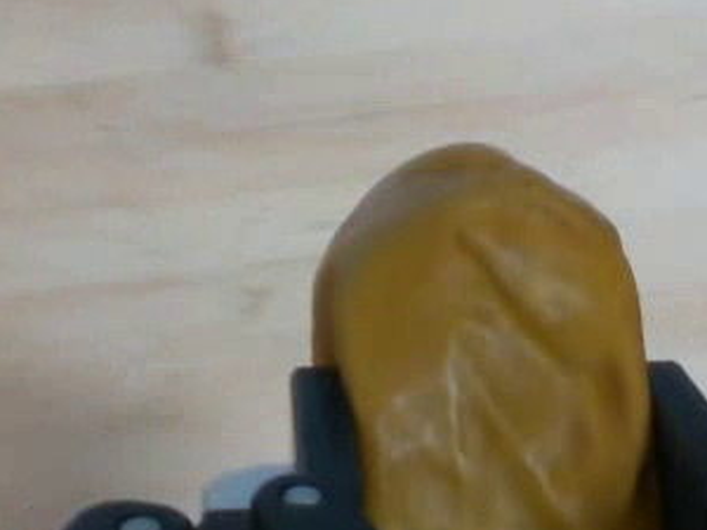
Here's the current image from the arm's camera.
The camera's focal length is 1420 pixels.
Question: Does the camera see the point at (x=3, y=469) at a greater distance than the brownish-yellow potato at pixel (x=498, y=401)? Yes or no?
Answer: Yes.

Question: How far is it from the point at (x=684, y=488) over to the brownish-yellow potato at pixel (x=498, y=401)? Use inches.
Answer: Roughly 1 in.

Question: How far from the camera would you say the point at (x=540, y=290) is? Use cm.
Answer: Roughly 19 cm.

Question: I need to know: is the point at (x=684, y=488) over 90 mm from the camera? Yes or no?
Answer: Yes.

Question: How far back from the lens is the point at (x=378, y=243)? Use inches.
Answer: Roughly 8 in.

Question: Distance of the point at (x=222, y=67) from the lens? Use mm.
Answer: Roughly 471 mm.

